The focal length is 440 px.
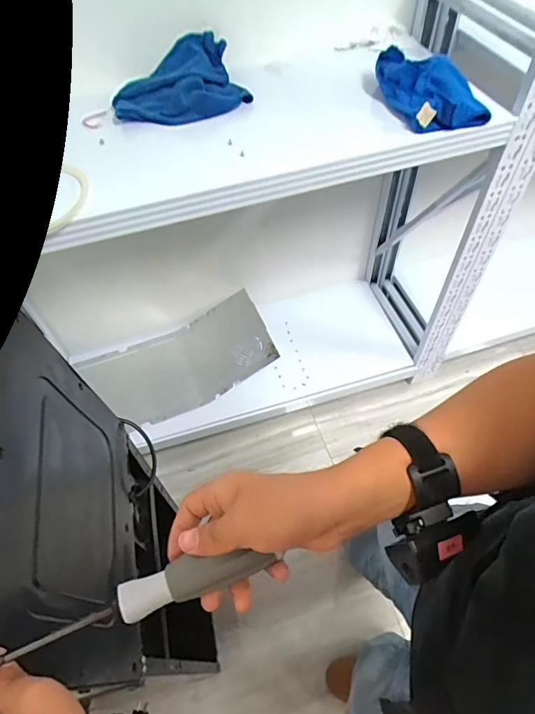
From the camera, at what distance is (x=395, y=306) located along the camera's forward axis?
1578mm

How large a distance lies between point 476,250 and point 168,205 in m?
0.74

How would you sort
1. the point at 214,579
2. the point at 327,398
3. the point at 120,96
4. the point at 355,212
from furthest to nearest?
the point at 327,398 > the point at 355,212 > the point at 120,96 > the point at 214,579

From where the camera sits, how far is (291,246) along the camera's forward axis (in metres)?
1.35

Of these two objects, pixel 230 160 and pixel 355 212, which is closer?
pixel 230 160

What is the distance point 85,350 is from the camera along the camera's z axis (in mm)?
1437

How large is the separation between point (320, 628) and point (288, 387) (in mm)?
661

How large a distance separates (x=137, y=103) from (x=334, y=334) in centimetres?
92.4

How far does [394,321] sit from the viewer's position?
60.62 inches

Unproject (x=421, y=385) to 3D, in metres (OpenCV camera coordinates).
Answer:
(0.517, 0.097, 1.491)

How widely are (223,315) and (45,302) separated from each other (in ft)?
1.75

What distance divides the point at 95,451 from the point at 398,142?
71.4 centimetres

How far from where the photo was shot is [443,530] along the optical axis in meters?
0.33

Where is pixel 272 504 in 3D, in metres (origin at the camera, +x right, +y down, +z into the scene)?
(0.003, 0.090, 0.272)

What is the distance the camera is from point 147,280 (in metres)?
1.35

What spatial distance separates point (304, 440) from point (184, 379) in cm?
42.3

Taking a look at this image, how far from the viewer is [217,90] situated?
0.85m

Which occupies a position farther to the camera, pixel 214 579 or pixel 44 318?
pixel 44 318

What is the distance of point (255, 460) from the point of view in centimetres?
137.8

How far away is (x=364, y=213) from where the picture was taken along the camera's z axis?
1287 mm

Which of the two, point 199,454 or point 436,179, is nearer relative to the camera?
point 436,179

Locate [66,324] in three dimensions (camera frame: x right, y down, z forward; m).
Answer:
(-0.618, -0.100, 1.366)

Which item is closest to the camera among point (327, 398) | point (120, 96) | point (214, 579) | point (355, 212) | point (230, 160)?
point (214, 579)
